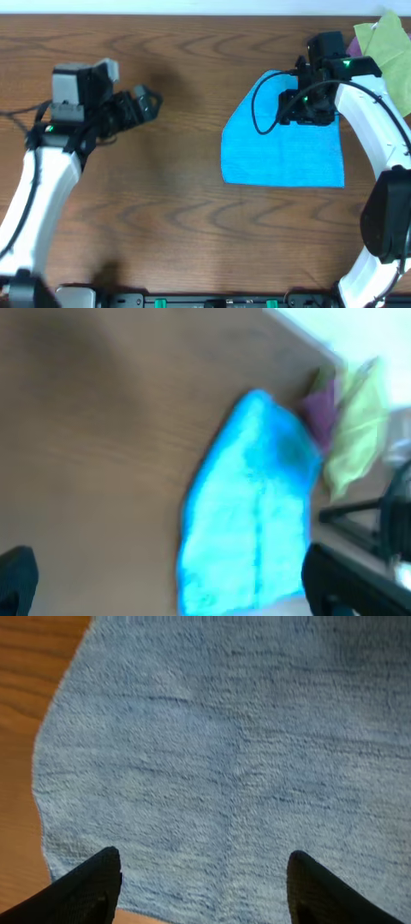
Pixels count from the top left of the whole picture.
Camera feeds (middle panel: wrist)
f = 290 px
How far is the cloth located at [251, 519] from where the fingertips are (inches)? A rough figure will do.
The separation between the fingertips and the cloth located at [251, 519] measures 14 in.
